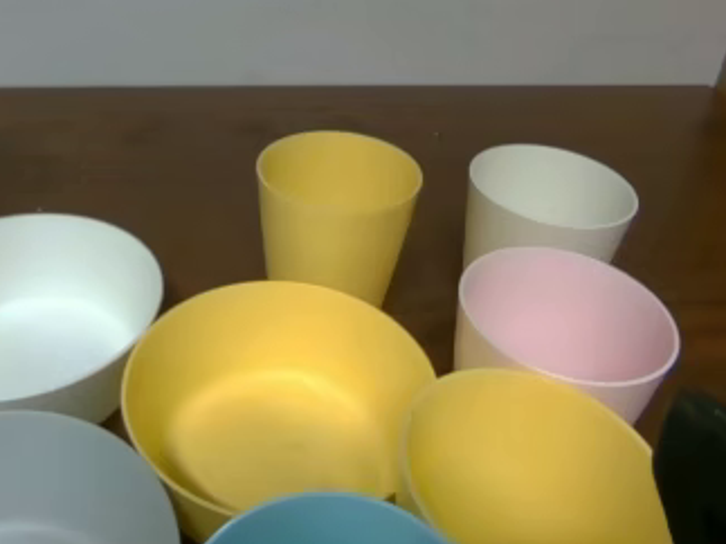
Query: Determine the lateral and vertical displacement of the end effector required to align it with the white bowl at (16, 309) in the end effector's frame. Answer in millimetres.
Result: 138 mm left, 136 mm down
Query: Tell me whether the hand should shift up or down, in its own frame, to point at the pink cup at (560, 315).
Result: down
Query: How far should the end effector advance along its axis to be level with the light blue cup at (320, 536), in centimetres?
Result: 6 cm
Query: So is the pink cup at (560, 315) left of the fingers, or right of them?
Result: right
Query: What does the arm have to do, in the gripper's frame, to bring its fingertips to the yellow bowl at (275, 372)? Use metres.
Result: 0.01 m left, 0.15 m down, 0.19 m forward
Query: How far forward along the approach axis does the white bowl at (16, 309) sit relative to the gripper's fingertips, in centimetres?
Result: 22 cm
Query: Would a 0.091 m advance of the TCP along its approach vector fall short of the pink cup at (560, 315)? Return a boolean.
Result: true
